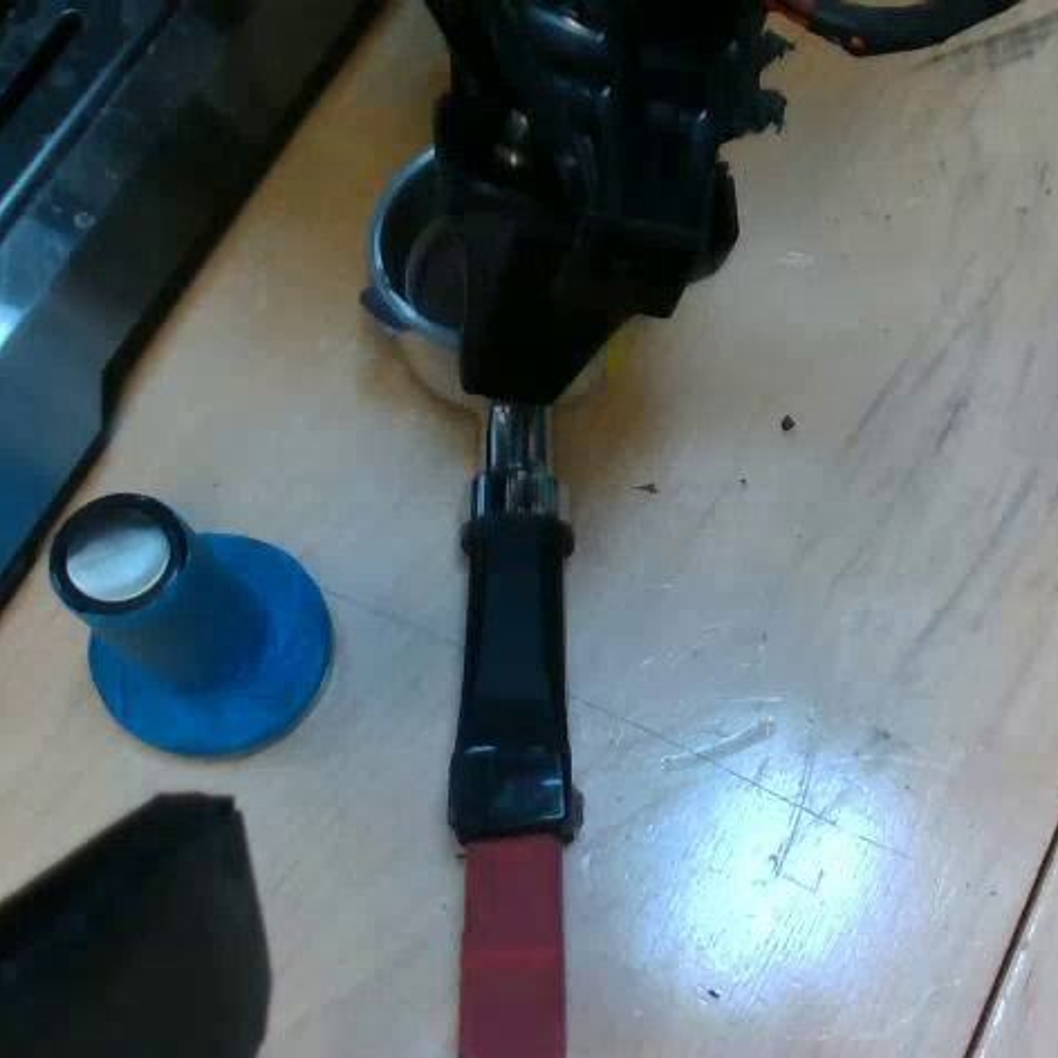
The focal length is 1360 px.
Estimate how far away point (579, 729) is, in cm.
31.4
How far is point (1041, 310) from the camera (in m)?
0.36
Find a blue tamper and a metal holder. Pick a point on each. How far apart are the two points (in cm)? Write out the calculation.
Blue tamper: at (200, 628), depth ≈ 26.5 cm
Metal holder: at (509, 651), depth ≈ 29.3 cm
Gap across the image ≈ 5.5 cm
Depth gap = 29.3 − 26.5 = 2.8 cm
Distance = √(gap across the image² + depth gap²) = √(5.5² + 2.8²) = 6.2 cm
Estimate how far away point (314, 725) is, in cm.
30.9
